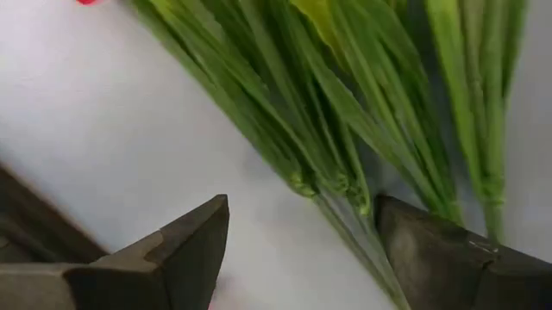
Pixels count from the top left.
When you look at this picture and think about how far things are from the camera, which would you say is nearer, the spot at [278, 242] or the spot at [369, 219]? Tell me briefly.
The spot at [369, 219], it seems.
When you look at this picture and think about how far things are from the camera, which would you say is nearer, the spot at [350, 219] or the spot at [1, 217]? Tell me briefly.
The spot at [350, 219], it seems.
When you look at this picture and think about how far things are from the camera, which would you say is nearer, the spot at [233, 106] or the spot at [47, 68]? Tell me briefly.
The spot at [233, 106], it seems.
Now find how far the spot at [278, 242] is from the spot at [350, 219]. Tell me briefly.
Around 0.039 metres.
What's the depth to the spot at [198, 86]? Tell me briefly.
Somewhere near 0.106 metres.
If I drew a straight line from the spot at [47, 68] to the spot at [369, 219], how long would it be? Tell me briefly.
roughly 0.148 metres
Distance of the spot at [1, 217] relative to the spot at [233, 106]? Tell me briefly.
roughly 0.154 metres
